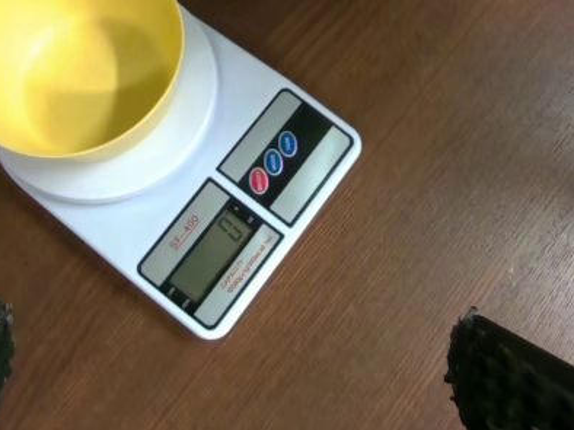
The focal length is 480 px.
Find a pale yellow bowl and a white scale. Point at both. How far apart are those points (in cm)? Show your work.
Pale yellow bowl: at (70, 38), depth ≈ 28.6 cm
White scale: at (194, 210), depth ≈ 27.5 cm
Offset in the image plane ≈ 12.8 cm
Depth offset = 28.6 − 27.5 = 1.1 cm
Distance = √(offset in the image plane² + depth offset²) = √(12.8² + 1.1²) = 12.8 cm
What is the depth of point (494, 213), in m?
0.290
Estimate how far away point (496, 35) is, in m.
0.324
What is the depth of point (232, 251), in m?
0.272
